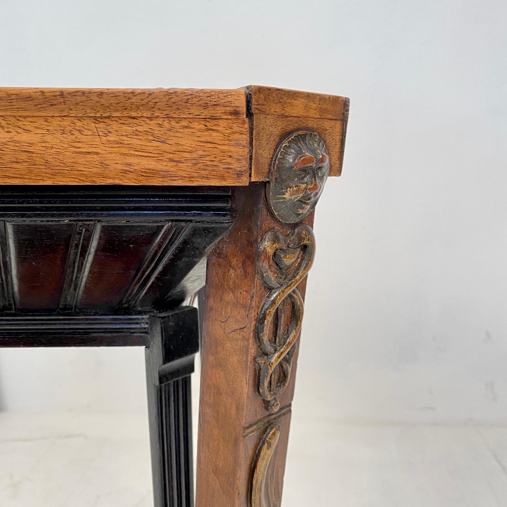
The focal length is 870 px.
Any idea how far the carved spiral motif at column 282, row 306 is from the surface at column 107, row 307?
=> roughly 17.8 cm
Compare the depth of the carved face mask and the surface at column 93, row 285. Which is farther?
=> The surface at column 93, row 285, I'd say.
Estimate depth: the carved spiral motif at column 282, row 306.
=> Approximately 62.2 cm.
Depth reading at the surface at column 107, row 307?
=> I'd say 72.8 cm.
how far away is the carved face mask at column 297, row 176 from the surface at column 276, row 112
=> Around 4.5 cm, point to point.
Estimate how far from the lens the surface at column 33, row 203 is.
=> Around 54.4 cm.
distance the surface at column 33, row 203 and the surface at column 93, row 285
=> My estimate is 13.5 cm.
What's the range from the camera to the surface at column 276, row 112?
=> Close to 55.3 cm.
